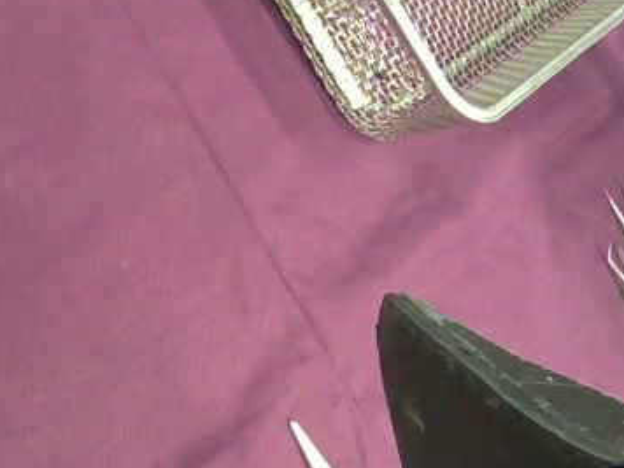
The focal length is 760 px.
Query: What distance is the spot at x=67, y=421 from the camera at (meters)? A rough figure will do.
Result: The camera is 0.28m from the spot at x=67, y=421.
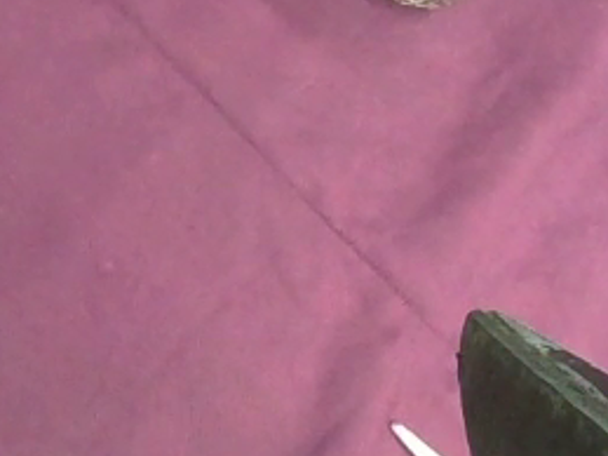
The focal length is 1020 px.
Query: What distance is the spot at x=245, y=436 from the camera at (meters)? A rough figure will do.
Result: The camera is 0.30m from the spot at x=245, y=436.
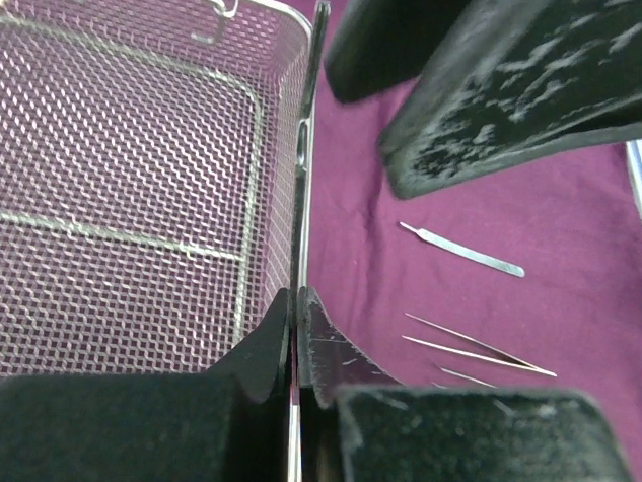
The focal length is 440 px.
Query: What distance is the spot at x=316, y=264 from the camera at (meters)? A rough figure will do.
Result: The camera is 0.31m from the spot at x=316, y=264.
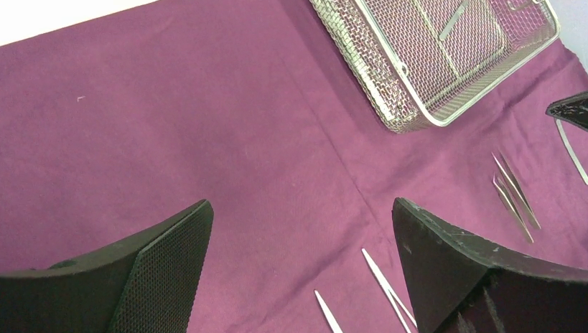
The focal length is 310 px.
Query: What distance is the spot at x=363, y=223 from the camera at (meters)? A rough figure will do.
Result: The camera is 0.33m from the spot at x=363, y=223.
